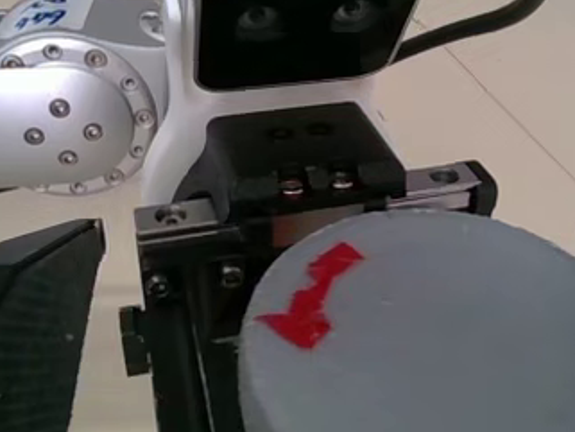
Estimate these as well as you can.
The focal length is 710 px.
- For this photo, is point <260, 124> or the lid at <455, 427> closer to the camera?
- The lid at <455, 427> is nearer the lens.
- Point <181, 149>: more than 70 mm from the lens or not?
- yes
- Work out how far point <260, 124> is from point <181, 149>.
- About 2.2 cm, straight-line.
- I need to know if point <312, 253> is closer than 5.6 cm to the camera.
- no
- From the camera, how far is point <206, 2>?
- 11.5 cm from the camera.
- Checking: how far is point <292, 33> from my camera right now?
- 12.8 cm.
